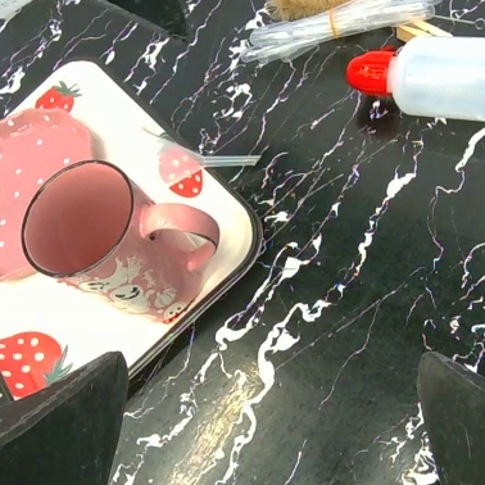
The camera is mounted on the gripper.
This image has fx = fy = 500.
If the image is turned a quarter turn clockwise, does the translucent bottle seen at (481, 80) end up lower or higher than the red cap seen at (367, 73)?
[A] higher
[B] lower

B

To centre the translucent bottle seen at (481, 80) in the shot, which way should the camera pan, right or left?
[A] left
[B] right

B

